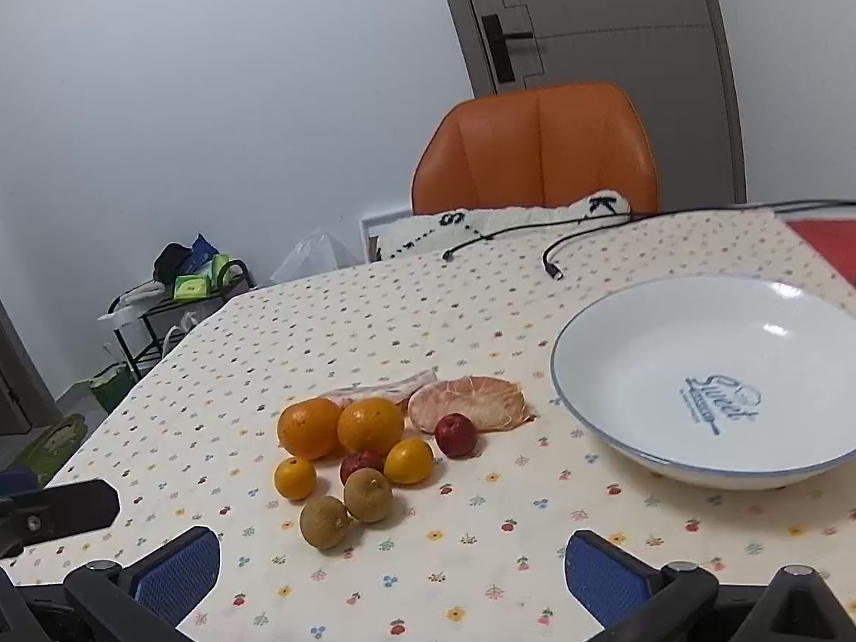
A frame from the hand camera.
Query: Looking from the white plate located at <722, 380> in the image, is the brown-green fruit located at <368, 495> up or down?
Result: down
Query: The white plate located at <722, 380> stays put; if you carried the red fruit located at <456, 436> there, would you move it right or left across the image?
Result: right
Query: With the gripper camera view in mind, would the brown-green fruit located at <368, 495> be narrower than 0.01 m? Answer yes or no.
Result: no
Query: Getting the white plate located at <722, 380> to the brown-green fruit located at <368, 495> means moving it which way on screen, right or left?
Result: left
Query: Which side is the white plate located at <722, 380> on compared to the yellow fruit located at <408, 462> in the image, right or left?
Result: right
Query: Compared with 0.06 m, is the yellow fruit located at <408, 462> narrower? Answer yes or no.
Result: yes
